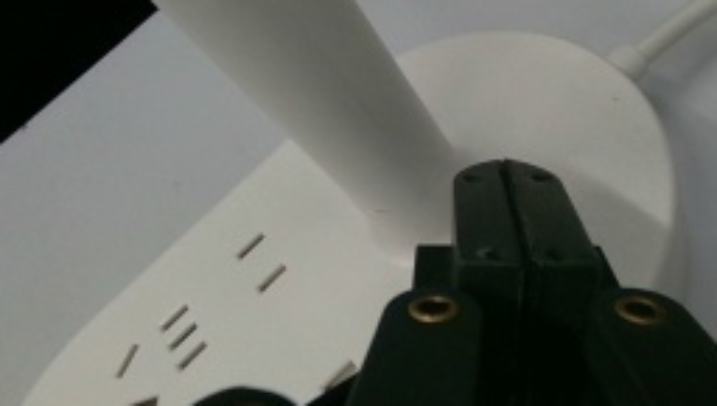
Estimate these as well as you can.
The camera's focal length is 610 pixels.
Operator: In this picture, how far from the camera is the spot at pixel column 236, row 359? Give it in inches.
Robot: Depth: 5.5 inches.
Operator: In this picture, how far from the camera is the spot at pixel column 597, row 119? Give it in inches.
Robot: Depth: 4.8 inches.
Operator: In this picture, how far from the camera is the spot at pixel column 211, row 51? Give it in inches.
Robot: Depth: 3.4 inches.
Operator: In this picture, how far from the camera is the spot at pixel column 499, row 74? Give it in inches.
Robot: Depth: 5.6 inches.
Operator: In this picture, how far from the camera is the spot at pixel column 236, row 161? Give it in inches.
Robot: Depth: 8.9 inches.
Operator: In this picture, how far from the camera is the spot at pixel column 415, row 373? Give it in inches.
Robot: Depth: 2.3 inches.
